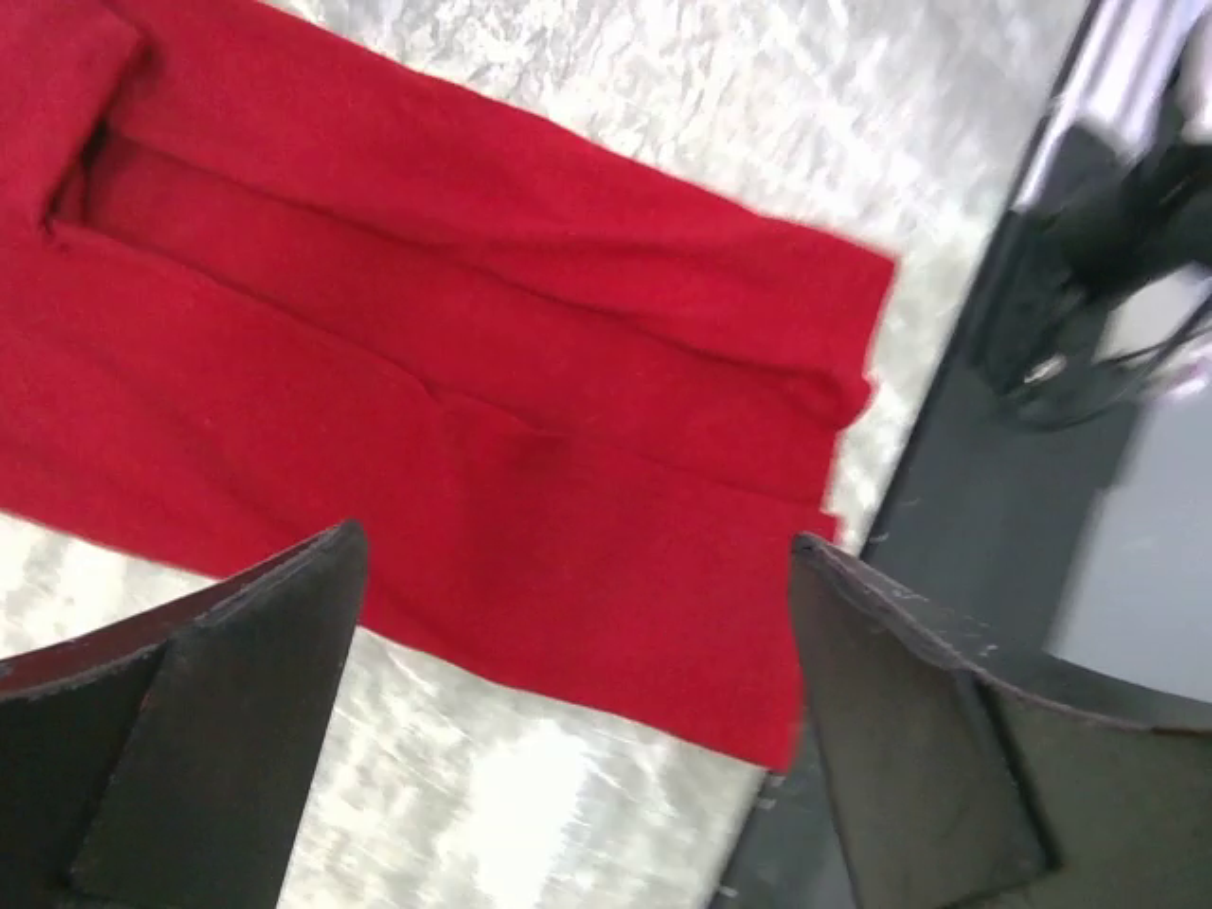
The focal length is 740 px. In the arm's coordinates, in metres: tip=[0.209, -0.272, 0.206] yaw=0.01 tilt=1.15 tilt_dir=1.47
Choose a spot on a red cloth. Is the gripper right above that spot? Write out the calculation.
Red cloth: pixel (317, 285)
Spot straight below the gripper: (497, 602)
Offset right in the image ≈ -0.089 m
Offset up in the image ≈ 0.140 m
Image right, in the arm's axes = (cos(yaw), sin(yaw)) = (cos(0.01), sin(0.01)) = (1.000, 0.010)
Image up, in the arm's axes = (-sin(yaw), cos(yaw)) = (-0.010, 1.000)
Move = offset right * image right + offset up * image up = -0.089 * (1.000, 0.010) + 0.140 * (-0.010, 1.000) = (-0.090, 0.139) m
New position = tip + move = (0.209, -0.272) + (-0.090, 0.139) = (0.119, -0.133) m
Distance to move = sqrt((-0.090)^2 + 0.139^2) = 0.166 m
Lined up (within 0.02 m)? 0.166 >= 0.02, so no
